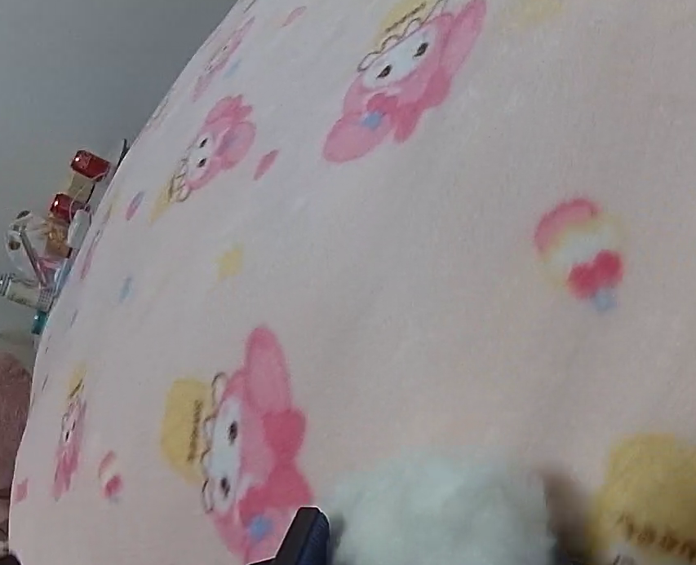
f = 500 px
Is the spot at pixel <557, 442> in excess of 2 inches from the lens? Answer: Yes
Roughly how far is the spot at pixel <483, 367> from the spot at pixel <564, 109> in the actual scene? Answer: 2.9 inches
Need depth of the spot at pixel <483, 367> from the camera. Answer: 4.8 inches
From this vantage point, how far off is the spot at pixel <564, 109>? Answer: 4.8 inches
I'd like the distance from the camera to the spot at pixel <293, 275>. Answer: 7.3 inches
